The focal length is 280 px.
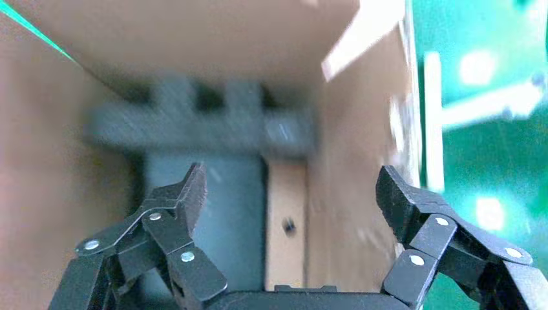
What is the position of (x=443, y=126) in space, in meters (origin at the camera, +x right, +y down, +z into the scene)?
(0.254, -0.047, 0.424)

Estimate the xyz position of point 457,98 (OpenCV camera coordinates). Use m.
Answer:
(0.277, -0.091, 0.427)

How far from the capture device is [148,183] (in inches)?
14.99

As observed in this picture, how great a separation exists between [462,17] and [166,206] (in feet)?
1.693

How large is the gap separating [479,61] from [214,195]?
0.450 m

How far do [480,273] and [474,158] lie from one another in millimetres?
414

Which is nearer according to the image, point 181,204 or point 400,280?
point 400,280

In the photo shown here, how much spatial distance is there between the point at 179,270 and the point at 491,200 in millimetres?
506

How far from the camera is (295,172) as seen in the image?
15.54 inches

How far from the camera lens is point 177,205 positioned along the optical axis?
0.111 metres

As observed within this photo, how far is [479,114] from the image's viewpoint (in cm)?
43.1

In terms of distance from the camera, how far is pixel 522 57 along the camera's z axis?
0.438m

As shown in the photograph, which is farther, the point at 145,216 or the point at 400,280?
the point at 145,216

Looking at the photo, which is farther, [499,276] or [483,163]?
[483,163]

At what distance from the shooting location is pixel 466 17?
0.430 meters

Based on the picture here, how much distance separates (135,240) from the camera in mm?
96

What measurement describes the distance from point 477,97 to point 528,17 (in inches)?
6.10

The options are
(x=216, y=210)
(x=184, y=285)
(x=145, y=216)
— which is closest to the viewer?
(x=184, y=285)

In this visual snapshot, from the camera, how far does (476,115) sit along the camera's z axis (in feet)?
1.413

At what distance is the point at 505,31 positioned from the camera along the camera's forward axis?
0.437m

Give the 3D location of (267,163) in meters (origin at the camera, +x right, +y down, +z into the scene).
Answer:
(-0.012, 0.008, 0.394)

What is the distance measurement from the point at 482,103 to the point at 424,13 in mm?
165

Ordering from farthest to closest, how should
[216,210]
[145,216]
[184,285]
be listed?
[216,210] → [145,216] → [184,285]
